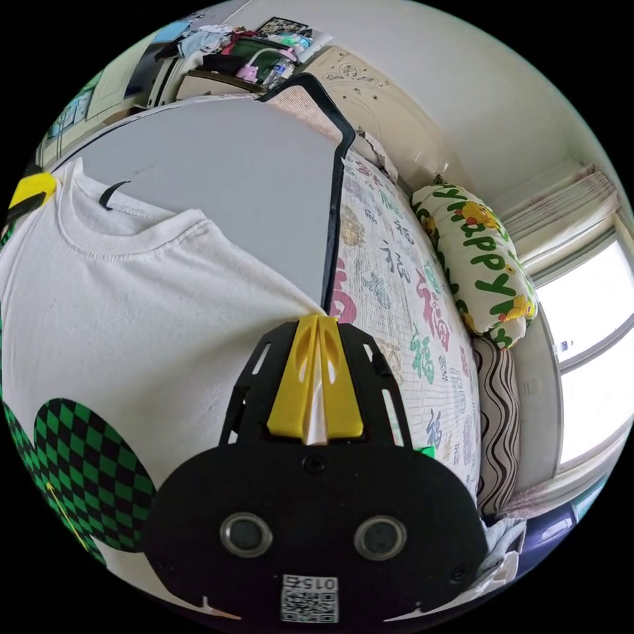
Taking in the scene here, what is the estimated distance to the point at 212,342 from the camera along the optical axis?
0.13 m

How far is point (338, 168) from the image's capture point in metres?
0.49

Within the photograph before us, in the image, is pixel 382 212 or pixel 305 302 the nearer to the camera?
pixel 305 302

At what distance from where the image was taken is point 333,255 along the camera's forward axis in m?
0.27

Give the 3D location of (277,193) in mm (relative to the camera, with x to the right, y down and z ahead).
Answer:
(-59, -191, 242)

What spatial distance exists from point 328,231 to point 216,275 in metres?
0.20

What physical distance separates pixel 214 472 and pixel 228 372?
9.8 centimetres

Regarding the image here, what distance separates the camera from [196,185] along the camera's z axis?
16.1cm

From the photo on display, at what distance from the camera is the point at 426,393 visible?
0.30 metres

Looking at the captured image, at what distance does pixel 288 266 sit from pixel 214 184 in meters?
0.15

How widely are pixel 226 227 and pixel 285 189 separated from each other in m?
0.15

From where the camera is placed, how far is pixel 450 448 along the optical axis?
32.6 cm

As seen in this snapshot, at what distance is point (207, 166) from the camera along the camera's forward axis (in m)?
0.18

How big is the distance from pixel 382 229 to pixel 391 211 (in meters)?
0.27

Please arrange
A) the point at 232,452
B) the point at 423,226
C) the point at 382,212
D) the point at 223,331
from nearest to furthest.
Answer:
1. the point at 232,452
2. the point at 223,331
3. the point at 382,212
4. the point at 423,226

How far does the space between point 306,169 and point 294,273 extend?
0.31 metres

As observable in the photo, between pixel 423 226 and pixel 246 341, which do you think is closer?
pixel 246 341

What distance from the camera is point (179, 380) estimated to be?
0.347 ft

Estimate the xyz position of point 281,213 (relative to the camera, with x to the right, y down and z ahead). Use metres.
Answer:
(-0.049, -0.145, 0.229)

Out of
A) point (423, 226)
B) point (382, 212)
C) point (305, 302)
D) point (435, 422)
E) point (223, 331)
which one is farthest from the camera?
point (423, 226)

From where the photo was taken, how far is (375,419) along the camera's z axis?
6.1 centimetres

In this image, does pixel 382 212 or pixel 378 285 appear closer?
pixel 378 285

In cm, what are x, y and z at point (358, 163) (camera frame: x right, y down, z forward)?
(20.5, -77.8, 72.3)
